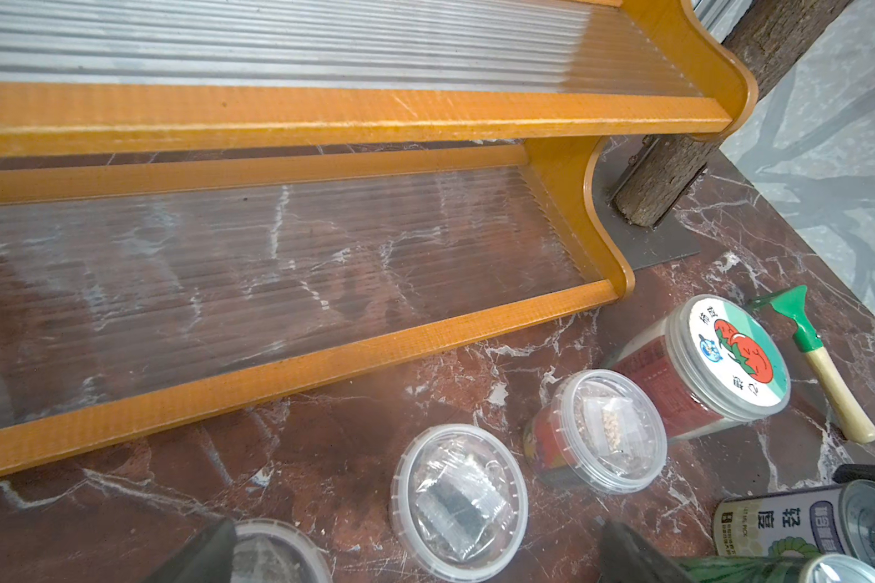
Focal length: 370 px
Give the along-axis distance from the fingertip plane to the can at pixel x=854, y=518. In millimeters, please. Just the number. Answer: 78
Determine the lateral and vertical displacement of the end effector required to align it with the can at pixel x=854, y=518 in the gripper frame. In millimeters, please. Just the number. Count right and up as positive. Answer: [245, -92]
